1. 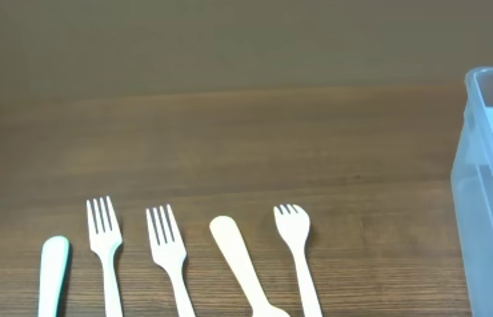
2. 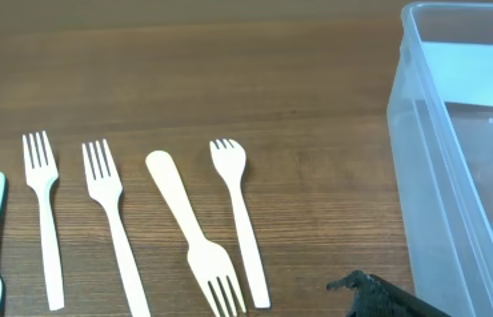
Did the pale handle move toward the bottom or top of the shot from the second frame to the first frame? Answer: bottom
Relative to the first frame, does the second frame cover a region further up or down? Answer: down
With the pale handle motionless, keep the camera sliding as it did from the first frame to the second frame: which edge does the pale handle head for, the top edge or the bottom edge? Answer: the top edge
